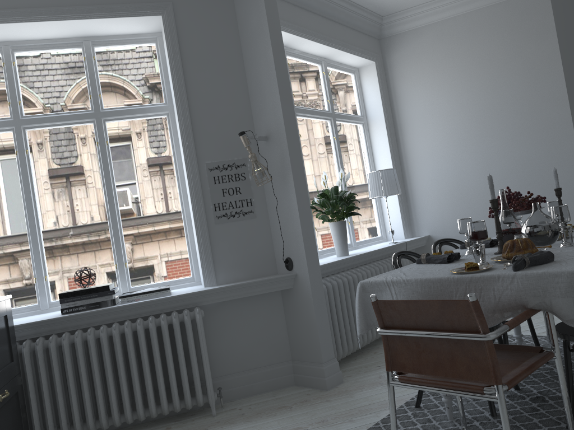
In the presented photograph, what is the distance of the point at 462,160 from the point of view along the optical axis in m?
5.44

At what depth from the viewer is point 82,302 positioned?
3.33m

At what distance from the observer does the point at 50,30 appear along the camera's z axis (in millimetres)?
3629

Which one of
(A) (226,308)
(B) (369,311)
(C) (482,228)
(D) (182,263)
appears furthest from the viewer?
(D) (182,263)

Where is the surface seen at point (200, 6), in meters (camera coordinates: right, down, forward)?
(-0.65, -1.57, 3.74)

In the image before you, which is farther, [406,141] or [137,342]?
[406,141]

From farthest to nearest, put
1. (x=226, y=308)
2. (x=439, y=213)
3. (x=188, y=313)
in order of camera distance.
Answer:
(x=439, y=213), (x=226, y=308), (x=188, y=313)

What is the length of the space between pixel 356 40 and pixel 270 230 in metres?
2.70

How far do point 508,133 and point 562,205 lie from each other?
118 inches

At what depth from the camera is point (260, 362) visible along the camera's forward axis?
367cm

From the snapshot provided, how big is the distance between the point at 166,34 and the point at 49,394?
2.61 metres

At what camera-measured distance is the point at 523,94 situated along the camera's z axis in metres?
5.17

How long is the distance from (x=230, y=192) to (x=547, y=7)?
12.7ft

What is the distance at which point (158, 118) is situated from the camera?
396 centimetres

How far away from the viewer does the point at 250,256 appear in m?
3.70

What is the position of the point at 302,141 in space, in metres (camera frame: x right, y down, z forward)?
(0.15, -0.70, 4.77)

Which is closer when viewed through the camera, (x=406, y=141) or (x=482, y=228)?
(x=482, y=228)

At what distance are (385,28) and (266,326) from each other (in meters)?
3.76

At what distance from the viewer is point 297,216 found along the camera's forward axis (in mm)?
3536

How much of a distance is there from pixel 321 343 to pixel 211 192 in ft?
4.42

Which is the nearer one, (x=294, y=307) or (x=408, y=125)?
(x=294, y=307)

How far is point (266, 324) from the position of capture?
370cm

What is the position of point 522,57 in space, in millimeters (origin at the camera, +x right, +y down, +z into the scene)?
(2450, -1640, 5167)
